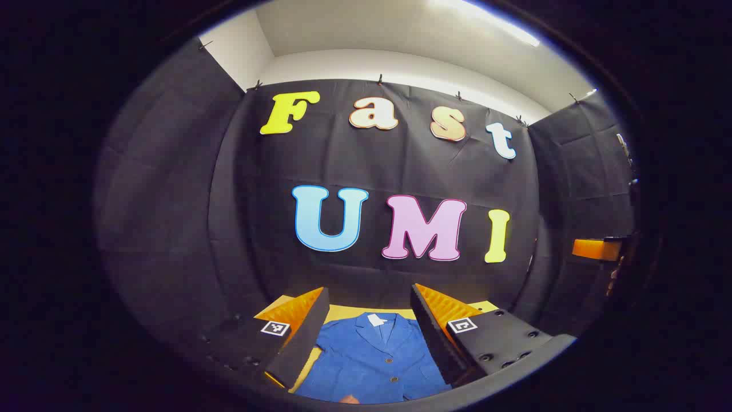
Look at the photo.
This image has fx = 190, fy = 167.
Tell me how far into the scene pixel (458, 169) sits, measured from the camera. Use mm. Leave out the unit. 769
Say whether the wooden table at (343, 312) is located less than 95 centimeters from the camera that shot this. yep
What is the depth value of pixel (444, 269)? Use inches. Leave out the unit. 29.8
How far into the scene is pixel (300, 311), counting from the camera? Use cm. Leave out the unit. 9.7
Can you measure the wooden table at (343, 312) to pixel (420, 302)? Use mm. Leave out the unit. 820
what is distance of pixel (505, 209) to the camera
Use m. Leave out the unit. 0.765
